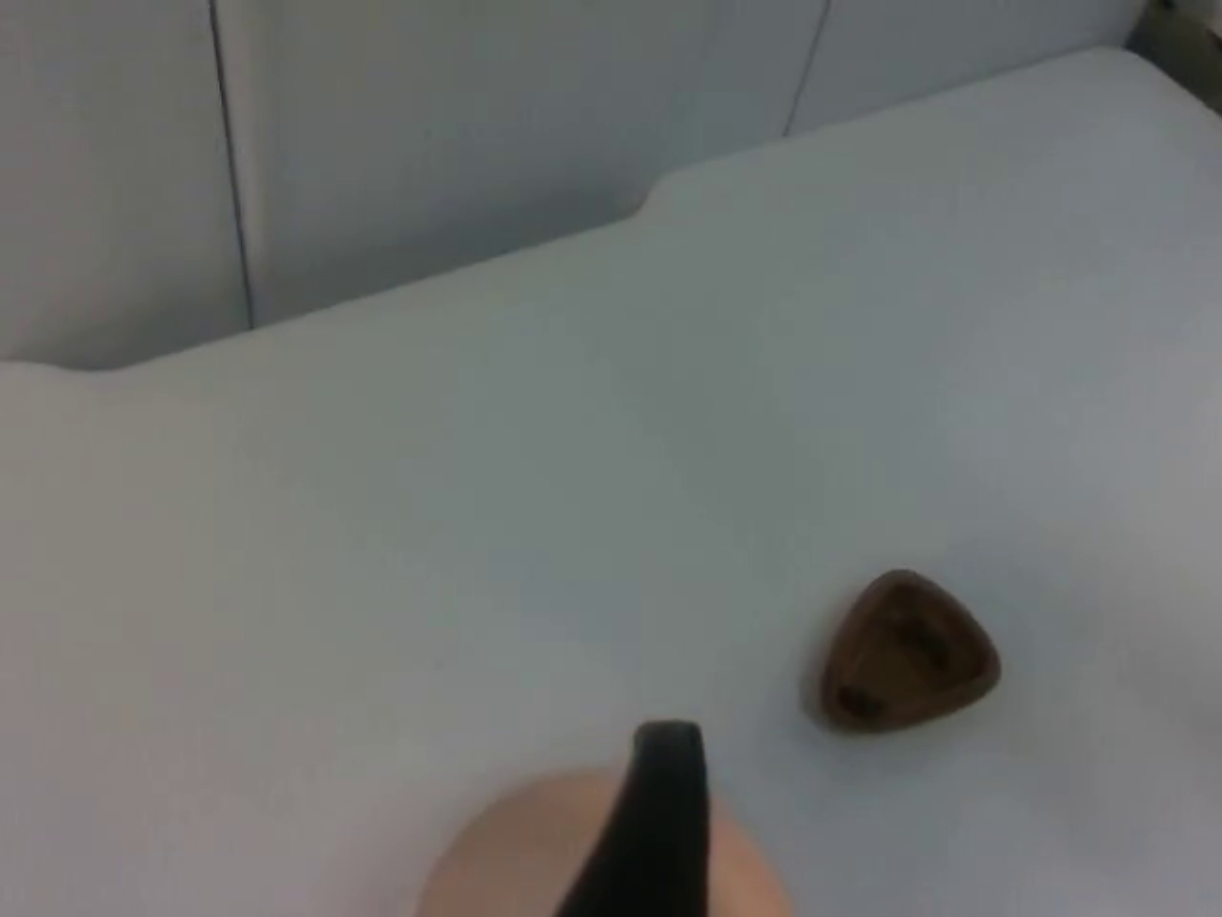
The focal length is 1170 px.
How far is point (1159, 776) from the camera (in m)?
0.576
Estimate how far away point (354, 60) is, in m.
0.595
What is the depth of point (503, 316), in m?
0.699
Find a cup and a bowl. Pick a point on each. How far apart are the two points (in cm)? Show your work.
Cup: at (907, 650), depth ≈ 58.8 cm
Bowl: at (518, 862), depth ≈ 47.1 cm
Difference in the image plane ≈ 19.7 cm
Depth difference = 58.8 - 47.1 = 11.7 cm
Straight-line distance = sqrt(difference in the image plane^2 + depth difference^2) = sqrt(19.7^2 + 11.7^2) = 22.9 cm
